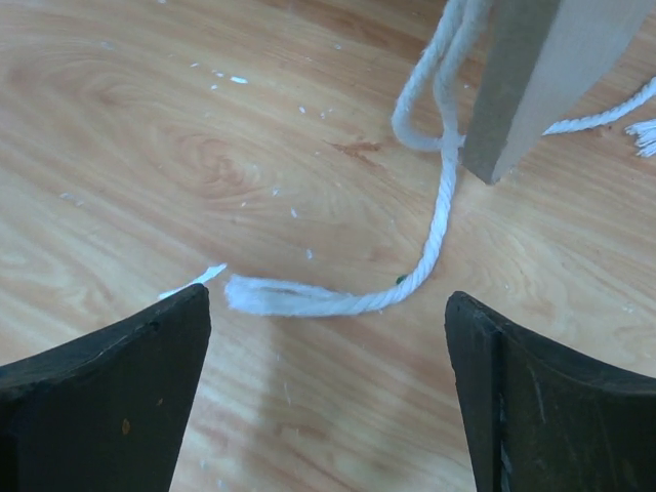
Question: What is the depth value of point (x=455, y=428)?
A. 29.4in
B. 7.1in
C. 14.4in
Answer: B. 7.1in

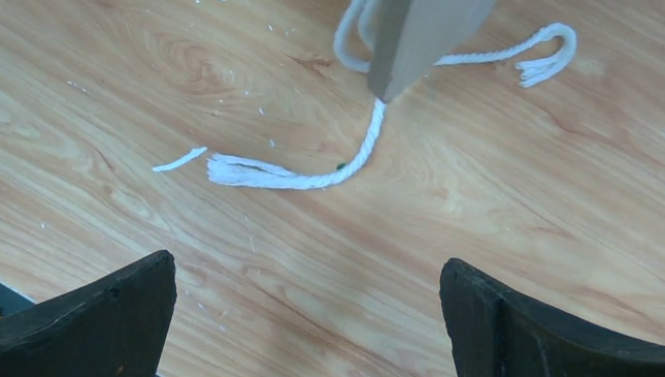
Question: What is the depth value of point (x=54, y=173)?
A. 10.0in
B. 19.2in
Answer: A. 10.0in

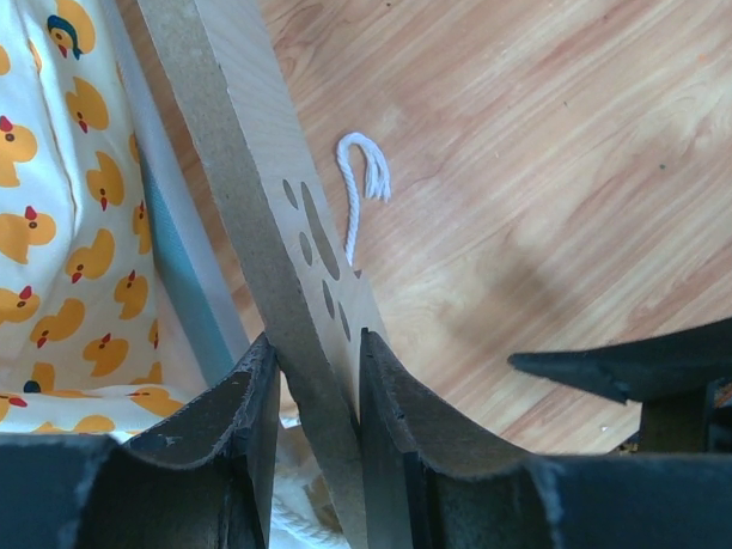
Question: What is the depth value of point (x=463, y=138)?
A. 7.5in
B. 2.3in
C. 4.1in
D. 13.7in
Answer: D. 13.7in

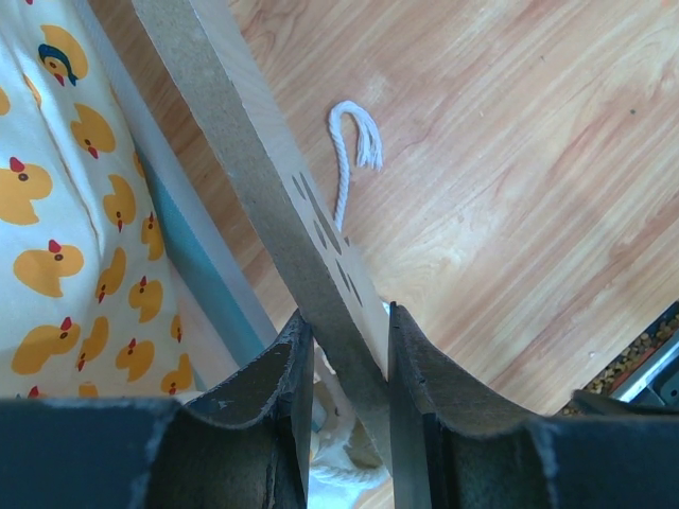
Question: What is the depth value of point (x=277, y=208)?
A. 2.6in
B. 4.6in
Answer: B. 4.6in

